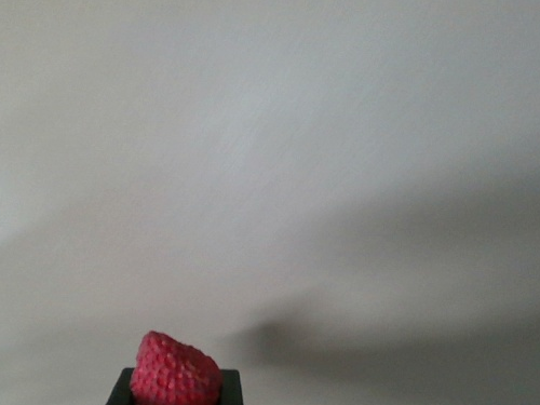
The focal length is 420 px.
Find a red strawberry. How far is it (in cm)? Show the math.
Position in the image: (175, 380)
Opposite edges: (131, 382), (217, 403)
Size in the image = sqrt((217 - 131)^2 + (403 - 382)^2) = 89 px
Actual size ≈ 3.0 cm
Distance = focal length * actual size / size in the image = 420 * 3.0 / 89 = 14.2 cm
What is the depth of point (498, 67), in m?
0.147
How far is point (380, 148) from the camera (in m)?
0.167
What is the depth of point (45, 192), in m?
0.244
